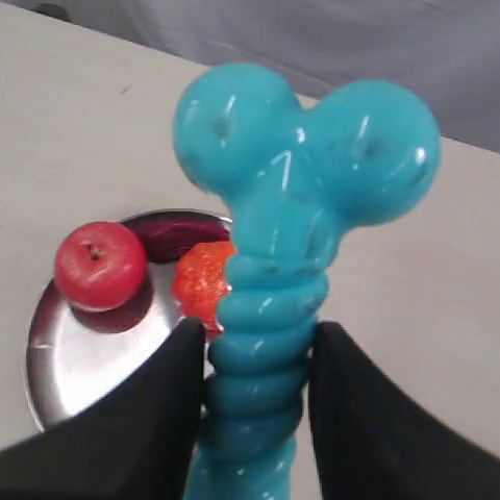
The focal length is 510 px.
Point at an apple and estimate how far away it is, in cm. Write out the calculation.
Location: (99, 266)
Edge pixels: (54, 267), (146, 267)
Apparent size = 146 − 54 = 92 px
True size ≈ 7.9 cm
Depth = focal length × true size / apparent size = 510 × 7.9 / 92 = 43.8 cm
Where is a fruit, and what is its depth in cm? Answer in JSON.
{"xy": [201, 282], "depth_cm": 45.7}
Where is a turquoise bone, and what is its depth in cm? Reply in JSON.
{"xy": [274, 291], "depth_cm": 11.0}
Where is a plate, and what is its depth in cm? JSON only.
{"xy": [89, 359], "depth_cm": 47.8}
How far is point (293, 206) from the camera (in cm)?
10.9
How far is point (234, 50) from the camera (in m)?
1.12
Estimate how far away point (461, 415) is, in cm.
48.1
